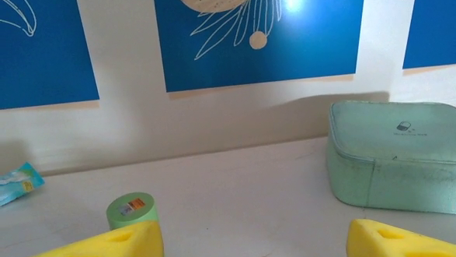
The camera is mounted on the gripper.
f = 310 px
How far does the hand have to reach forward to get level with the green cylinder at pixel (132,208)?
17.8 centimeters
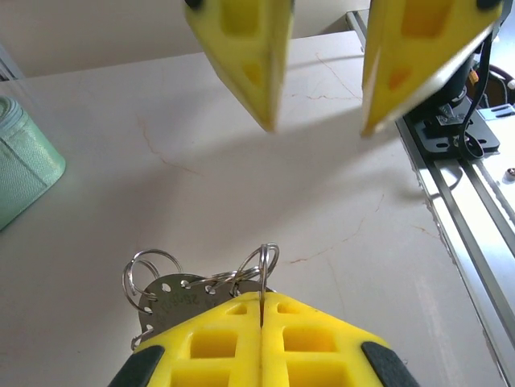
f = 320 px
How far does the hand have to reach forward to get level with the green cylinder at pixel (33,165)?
25.3 centimeters
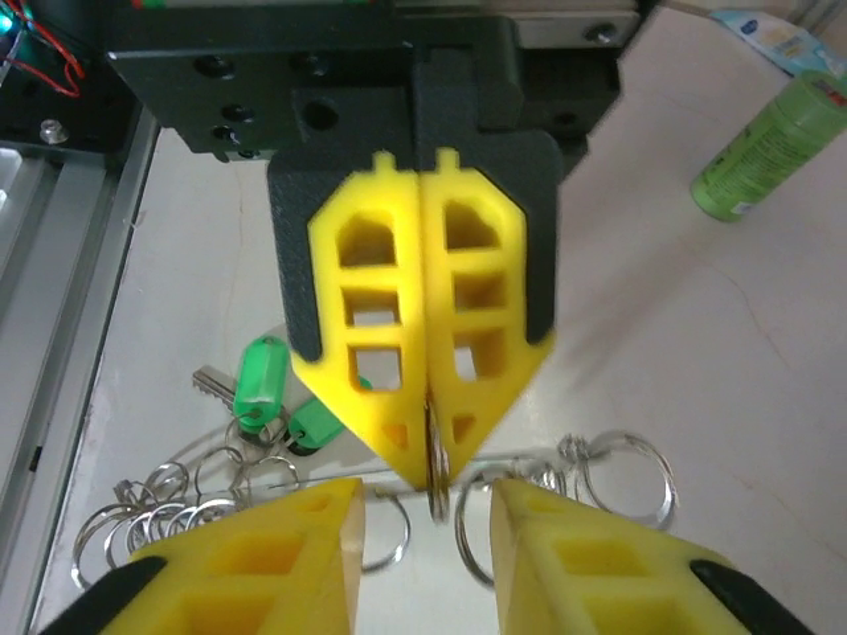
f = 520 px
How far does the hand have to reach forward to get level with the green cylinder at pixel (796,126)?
30.2 centimeters
